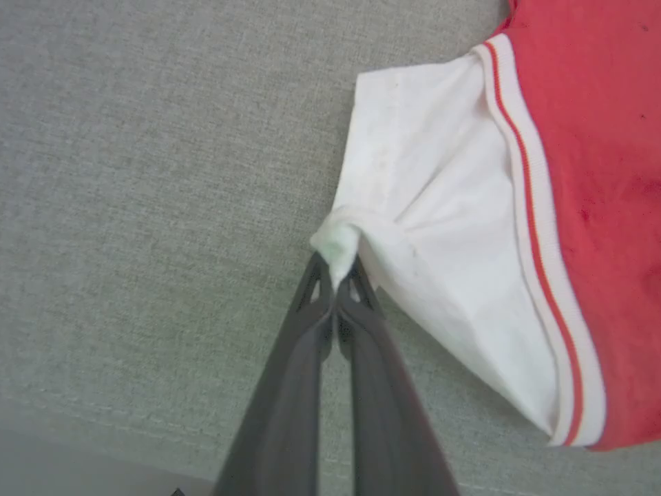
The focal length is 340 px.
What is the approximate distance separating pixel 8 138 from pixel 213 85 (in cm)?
8.0

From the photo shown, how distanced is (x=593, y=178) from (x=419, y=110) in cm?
8.4

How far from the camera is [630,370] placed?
0.128 m

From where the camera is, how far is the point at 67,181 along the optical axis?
0.386 feet

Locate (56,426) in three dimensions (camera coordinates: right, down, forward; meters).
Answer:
(-0.093, 0.061, 0.110)

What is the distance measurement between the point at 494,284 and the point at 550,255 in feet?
0.096

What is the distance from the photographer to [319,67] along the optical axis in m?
0.139

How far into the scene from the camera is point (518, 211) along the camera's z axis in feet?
0.445

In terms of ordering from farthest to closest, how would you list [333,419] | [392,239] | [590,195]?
[590,195] → [333,419] → [392,239]

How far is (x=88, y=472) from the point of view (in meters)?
0.108

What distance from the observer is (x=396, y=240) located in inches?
3.94

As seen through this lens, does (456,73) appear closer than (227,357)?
No

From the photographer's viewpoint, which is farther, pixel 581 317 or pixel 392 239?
pixel 581 317

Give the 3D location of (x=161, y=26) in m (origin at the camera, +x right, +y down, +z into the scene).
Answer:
(-0.071, -0.093, 0.133)

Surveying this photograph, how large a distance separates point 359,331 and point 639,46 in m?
0.220

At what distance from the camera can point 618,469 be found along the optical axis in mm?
132

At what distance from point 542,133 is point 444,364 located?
0.346 ft

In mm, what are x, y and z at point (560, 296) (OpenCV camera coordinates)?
(89, 19, 130)

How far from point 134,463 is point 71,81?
5.67 inches

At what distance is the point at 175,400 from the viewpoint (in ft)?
0.381

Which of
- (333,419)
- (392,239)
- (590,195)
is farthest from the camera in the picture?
(590,195)

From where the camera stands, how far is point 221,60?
0.133m
